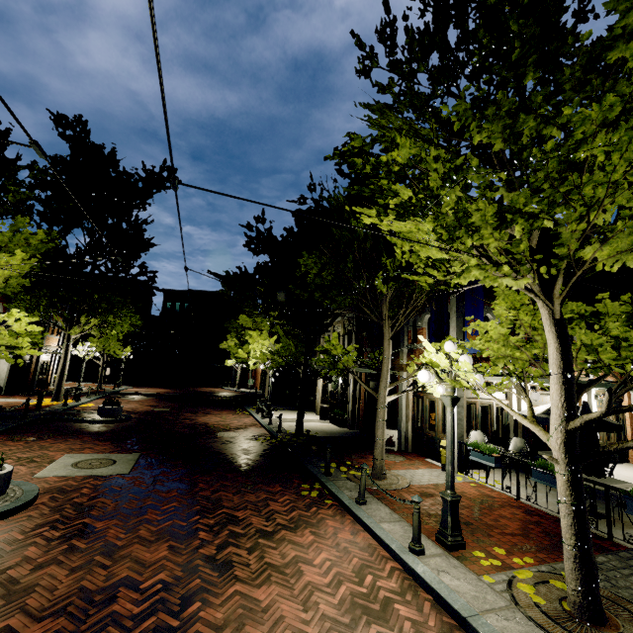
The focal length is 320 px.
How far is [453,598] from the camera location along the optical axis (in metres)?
4.29

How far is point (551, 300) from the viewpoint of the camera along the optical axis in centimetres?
446

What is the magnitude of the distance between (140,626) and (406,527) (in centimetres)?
466

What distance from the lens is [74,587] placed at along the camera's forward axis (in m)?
4.19

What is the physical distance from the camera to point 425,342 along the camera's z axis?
5.76 m

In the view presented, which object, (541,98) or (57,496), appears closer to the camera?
(541,98)

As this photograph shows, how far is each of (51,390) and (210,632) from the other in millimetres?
28670

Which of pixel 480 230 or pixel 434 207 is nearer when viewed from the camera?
pixel 480 230

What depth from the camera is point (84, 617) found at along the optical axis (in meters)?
3.72

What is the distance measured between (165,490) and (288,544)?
12.0 ft

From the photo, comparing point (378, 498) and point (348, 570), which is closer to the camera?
point (348, 570)

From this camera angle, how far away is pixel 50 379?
26.9 metres

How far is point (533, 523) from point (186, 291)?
51661 millimetres

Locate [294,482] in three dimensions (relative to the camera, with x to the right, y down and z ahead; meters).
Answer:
(-0.61, 4.58, 8.74)

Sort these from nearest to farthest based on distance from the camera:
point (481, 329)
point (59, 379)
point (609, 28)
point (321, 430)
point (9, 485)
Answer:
point (609, 28)
point (481, 329)
point (9, 485)
point (321, 430)
point (59, 379)

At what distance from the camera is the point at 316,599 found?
4293 mm

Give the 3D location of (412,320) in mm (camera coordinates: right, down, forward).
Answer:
(4237, 196, 13906)

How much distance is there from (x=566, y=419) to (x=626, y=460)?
48.1 ft

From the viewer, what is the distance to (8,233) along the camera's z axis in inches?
409

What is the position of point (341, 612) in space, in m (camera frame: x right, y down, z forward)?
(0.33, 3.84, 4.10)

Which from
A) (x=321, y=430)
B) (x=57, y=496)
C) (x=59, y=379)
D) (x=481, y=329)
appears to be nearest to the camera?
(x=481, y=329)

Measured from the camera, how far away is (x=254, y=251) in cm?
1585

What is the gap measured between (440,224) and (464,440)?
30.2 feet
